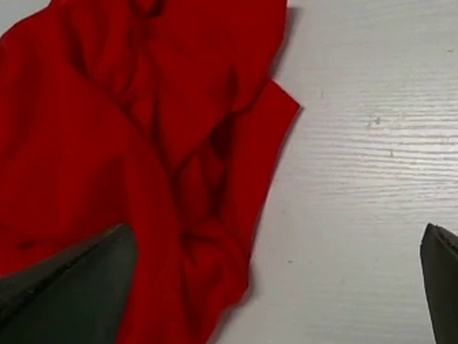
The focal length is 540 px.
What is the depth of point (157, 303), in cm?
31.4
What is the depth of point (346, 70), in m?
0.33
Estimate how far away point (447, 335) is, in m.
0.13
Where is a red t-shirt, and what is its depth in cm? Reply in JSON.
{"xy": [123, 130], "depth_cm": 30.4}
